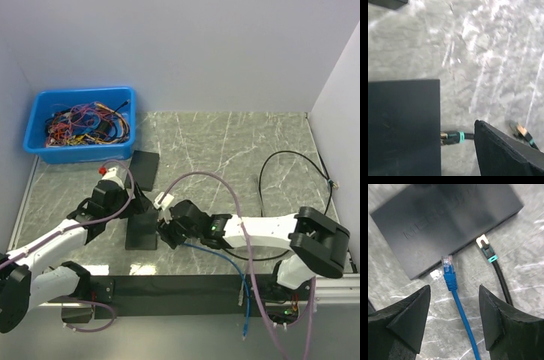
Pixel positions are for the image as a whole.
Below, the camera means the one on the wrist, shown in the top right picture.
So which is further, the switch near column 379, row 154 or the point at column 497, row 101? the point at column 497, row 101
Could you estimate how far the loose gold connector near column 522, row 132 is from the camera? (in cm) 31.0 cm
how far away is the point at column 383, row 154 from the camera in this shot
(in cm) 17.7 cm
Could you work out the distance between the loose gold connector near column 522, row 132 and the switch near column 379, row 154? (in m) 0.196 m
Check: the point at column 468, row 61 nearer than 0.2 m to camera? nope
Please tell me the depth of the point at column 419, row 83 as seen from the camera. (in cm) 19.6 cm
